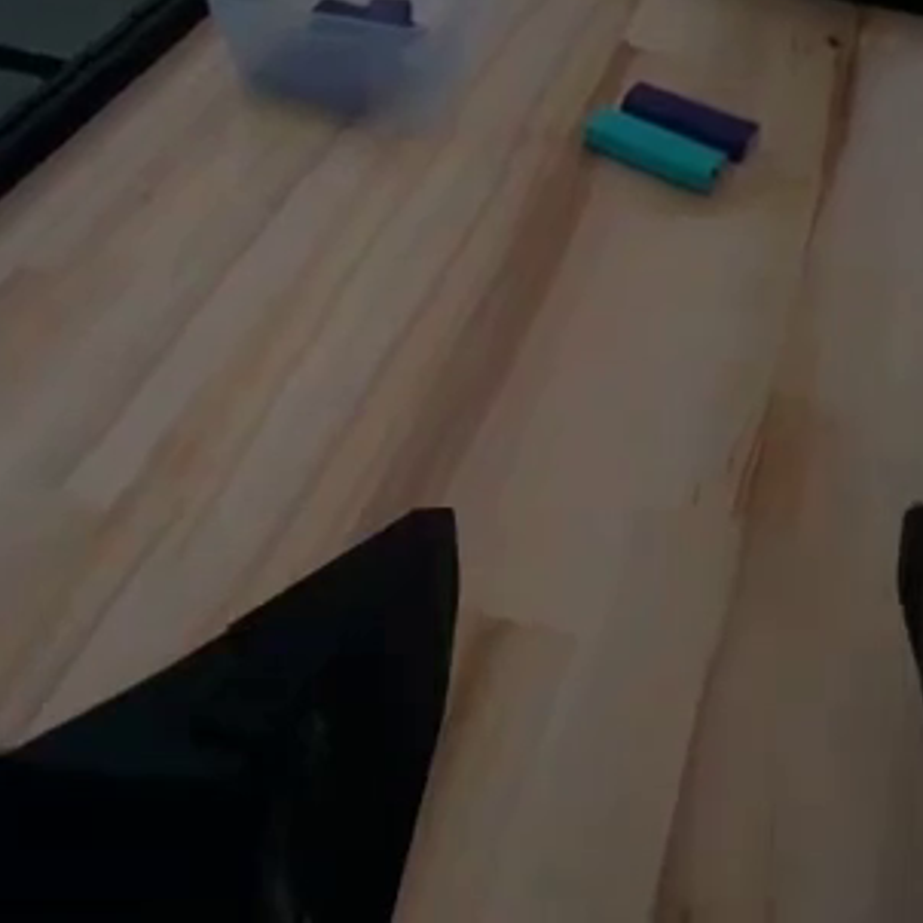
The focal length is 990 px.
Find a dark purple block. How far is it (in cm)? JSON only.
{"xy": [680, 114], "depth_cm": 54.2}
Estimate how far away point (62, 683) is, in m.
0.33
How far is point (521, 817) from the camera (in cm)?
30.9
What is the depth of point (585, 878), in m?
0.30
